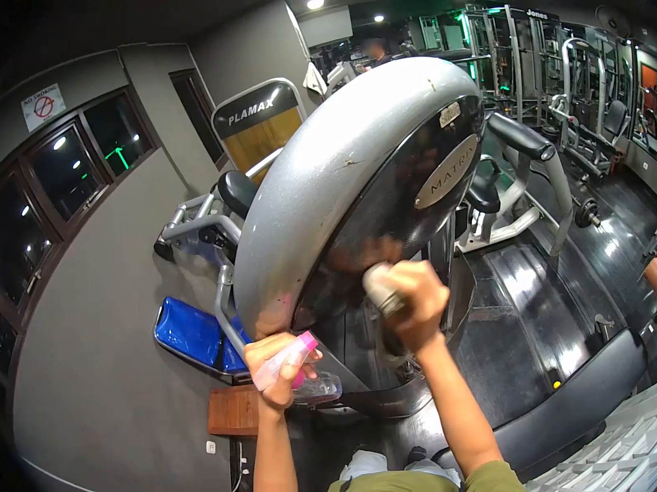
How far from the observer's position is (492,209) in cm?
122.2

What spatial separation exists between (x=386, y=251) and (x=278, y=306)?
14.0cm

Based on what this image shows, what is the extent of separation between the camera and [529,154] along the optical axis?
3.177ft

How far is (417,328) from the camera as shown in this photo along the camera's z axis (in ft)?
0.905

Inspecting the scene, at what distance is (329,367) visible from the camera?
786 mm

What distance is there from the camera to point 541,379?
884mm

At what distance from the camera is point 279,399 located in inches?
8.87

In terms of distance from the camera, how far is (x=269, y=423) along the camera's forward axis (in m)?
0.256

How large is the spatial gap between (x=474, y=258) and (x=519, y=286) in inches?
16.51

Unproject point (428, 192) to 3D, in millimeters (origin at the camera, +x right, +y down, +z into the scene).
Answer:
(108, -59, 255)

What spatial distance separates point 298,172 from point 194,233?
4.188ft

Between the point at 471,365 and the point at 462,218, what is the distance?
953mm

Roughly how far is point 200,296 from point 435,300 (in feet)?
5.961

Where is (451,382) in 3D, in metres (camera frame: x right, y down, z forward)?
(0.169, 0.192, 0.285)

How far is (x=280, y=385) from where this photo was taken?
0.224 m

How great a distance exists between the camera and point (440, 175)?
0.256 meters

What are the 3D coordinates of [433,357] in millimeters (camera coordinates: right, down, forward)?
(143, 154, 300)
